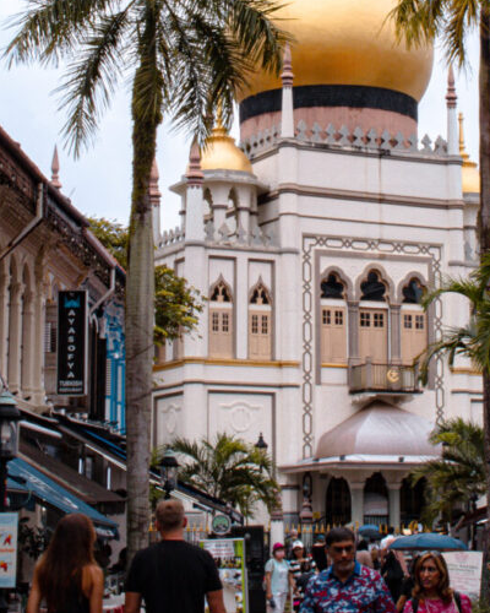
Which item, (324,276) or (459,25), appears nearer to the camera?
(459,25)

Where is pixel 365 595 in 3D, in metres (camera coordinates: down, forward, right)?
(1.67, 8.84, 0.70)

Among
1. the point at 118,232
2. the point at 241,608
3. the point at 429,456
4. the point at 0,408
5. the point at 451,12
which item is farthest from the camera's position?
the point at 429,456

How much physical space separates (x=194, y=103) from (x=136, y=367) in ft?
13.0

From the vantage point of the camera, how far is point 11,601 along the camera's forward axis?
73.0ft

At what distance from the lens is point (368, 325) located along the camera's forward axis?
52533 mm

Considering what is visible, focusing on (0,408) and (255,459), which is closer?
(0,408)

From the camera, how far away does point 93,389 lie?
99.7ft

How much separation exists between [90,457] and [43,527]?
22.6ft

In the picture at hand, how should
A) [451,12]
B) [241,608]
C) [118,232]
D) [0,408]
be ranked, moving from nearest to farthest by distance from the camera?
[0,408], [451,12], [241,608], [118,232]

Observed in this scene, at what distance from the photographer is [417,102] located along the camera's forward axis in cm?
5612

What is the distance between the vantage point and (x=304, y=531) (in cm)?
4820

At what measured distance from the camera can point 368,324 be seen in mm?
52531

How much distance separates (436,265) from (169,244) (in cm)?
946

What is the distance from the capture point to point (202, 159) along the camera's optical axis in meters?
52.3

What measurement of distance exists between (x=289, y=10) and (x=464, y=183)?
9.79 meters

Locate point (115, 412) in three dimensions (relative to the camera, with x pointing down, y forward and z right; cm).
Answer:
(249, 3630, -304)

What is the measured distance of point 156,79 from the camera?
19609 mm

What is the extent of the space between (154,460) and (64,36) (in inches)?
990

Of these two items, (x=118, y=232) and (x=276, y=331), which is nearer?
(x=118, y=232)

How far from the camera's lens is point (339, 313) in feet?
172

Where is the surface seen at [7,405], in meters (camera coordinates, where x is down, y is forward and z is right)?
(0.97, 15.19, -2.33)

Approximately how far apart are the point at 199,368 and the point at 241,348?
1660 millimetres
